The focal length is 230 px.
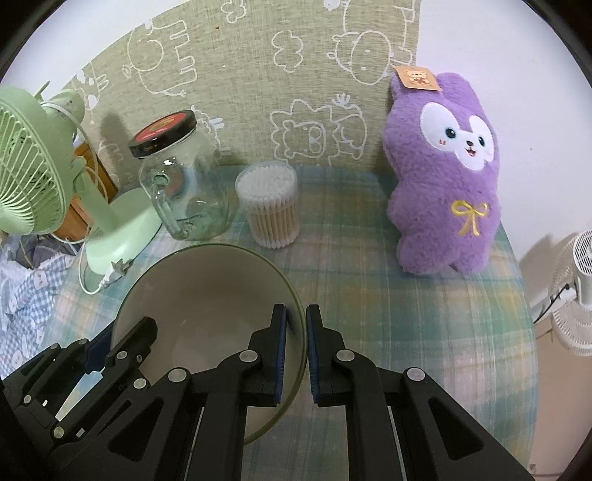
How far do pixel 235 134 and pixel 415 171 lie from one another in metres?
0.237

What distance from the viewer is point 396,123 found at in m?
0.173

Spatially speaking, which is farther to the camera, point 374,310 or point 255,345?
point 374,310

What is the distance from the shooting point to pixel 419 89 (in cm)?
14.8

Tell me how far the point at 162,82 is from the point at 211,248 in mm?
271

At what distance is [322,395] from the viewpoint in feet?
0.205

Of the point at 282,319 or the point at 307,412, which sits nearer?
the point at 282,319

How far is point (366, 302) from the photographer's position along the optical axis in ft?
0.654

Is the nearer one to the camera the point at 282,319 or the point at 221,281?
the point at 282,319

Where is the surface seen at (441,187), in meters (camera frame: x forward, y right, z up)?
(0.159, 0.125, 0.056)

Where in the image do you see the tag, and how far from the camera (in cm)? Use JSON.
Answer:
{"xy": [417, 78], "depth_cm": 14.9}

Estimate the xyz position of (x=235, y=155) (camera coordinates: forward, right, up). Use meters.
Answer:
(0.309, -0.088, 0.146)

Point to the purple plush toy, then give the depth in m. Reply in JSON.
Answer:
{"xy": [444, 178], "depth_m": 0.155}

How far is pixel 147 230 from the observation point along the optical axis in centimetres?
27.0

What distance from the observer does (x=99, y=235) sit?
0.263 metres

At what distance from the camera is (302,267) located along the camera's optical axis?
0.745 ft

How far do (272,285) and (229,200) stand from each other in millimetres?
202

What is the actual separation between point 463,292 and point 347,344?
0.137 m

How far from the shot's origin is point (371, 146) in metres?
0.267
